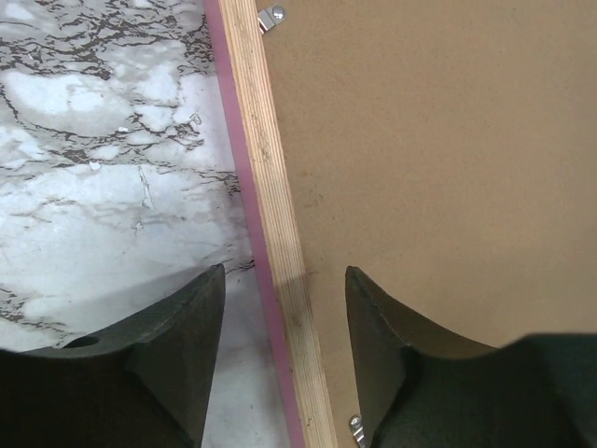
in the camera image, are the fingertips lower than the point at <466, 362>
No.

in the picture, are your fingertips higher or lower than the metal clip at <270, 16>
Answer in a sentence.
The fingertips are lower in the picture.

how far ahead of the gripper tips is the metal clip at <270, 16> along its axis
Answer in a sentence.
Looking down the gripper's axis, the fingertips are behind the metal clip at <270, 16> by 94 millimetres.

